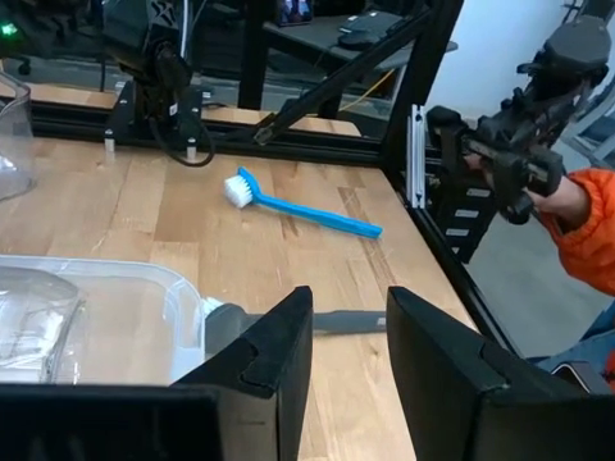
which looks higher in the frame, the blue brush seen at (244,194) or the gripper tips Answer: The blue brush seen at (244,194).
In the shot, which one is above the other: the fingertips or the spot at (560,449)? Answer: The fingertips.
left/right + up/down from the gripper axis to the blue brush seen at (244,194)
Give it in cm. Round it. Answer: 9 centimetres to the left, 7 centimetres down.
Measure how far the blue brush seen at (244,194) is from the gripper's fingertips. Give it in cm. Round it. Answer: 42 centimetres.
